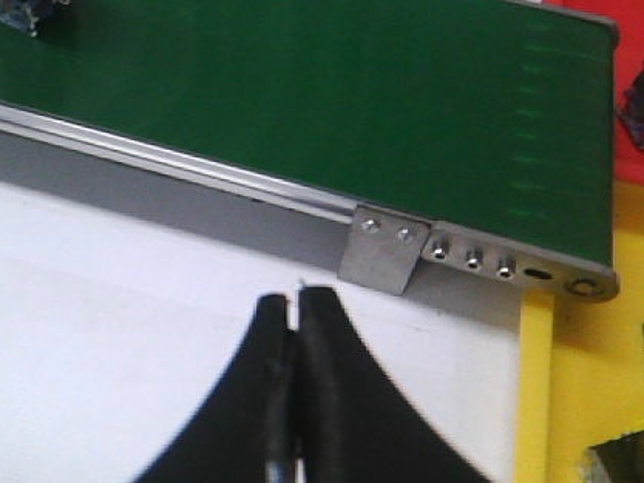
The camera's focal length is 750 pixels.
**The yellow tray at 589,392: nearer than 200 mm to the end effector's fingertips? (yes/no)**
no

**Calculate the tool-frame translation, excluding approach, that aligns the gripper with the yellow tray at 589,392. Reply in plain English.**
The alignment correction needed for the yellow tray at 589,392 in the end effector's frame is 138 mm right and 164 mm down.

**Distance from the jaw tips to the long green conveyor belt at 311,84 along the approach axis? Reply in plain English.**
About 256 mm along the axis.

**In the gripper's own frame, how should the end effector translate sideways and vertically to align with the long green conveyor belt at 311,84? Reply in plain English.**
It's 9 mm right and 31 mm down in the gripper's frame.

